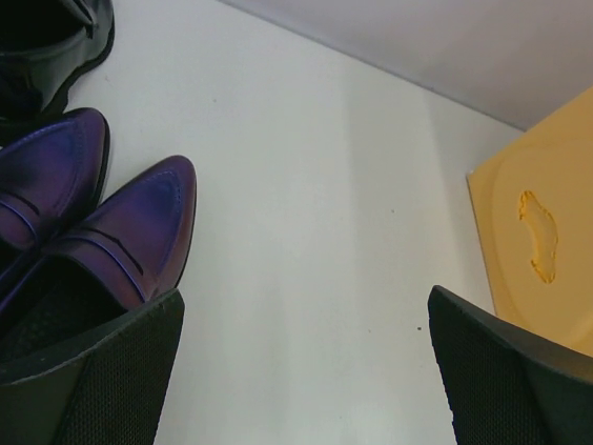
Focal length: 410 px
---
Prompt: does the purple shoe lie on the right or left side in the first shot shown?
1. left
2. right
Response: 1

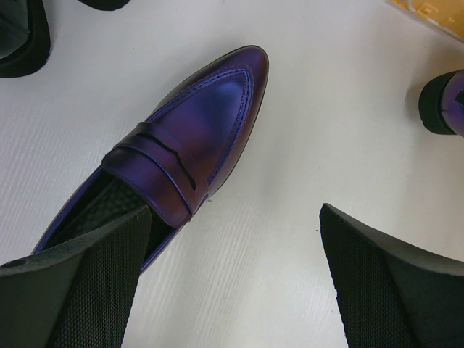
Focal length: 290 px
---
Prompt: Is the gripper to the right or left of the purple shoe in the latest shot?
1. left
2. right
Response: 1

